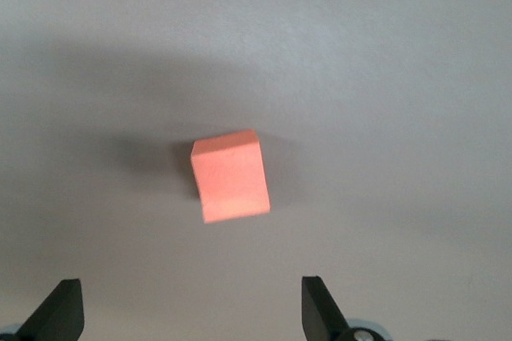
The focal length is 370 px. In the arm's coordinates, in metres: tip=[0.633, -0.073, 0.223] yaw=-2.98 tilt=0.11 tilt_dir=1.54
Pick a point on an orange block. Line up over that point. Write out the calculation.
Orange block: at (227, 162)
Spot straight below the gripper: (206, 176)
Gap right in the image ~ 0.017 m
Gap up in the image ~ 0.013 m
Image right, in the arm's axes = (cos(yaw), sin(yaw)) = (cos(-2.98), sin(-2.98)) = (-0.987, -0.161)
Image up, in the arm's axes = (-sin(yaw), cos(yaw)) = (0.161, -0.987)
Move = gap right * image right + gap up * image up = 0.017 * (-0.987, -0.161) + 0.013 * (0.161, -0.987) = (-0.015, -0.016) m
New position = tip + move = (0.633, -0.073) + (-0.015, -0.016) = (0.618, -0.089) m
Length of the move = sqrt((-0.015)**2 + (-0.016)**2) = 0.022 m
Already lined up (within 0.02 m)? 0.022 >= 0.02, so no
